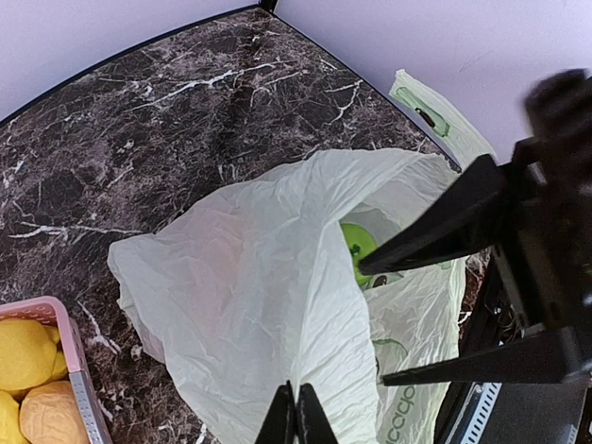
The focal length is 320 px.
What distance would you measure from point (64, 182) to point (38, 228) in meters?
0.066

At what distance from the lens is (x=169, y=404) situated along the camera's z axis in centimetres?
27.2

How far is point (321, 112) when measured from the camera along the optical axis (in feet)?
1.709

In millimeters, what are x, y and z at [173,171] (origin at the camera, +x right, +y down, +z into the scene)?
(-154, -64, 384)

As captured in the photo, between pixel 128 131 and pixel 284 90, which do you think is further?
pixel 284 90

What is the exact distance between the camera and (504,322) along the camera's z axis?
0.465 m

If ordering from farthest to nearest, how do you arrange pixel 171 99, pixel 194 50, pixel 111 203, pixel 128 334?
pixel 194 50 → pixel 171 99 → pixel 111 203 → pixel 128 334

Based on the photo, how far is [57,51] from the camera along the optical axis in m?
0.342

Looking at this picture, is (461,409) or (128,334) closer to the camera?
(128,334)

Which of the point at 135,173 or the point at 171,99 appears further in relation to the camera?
the point at 171,99

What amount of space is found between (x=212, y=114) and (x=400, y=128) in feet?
1.149

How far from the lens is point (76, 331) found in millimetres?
255

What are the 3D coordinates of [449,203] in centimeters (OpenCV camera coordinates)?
(6.4, -0.8, 12.4)

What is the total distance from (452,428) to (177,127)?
574 millimetres

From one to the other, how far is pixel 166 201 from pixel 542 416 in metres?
0.746

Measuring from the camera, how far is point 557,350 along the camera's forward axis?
0.264 ft

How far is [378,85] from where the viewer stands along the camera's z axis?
673 mm

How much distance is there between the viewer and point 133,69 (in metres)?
0.430

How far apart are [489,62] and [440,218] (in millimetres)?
563

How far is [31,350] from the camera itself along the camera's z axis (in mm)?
182

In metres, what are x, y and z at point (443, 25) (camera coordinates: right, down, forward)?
(0.284, -0.376, 0.498)

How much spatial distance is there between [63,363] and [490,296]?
59.7 cm

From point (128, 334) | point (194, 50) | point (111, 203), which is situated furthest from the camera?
point (194, 50)
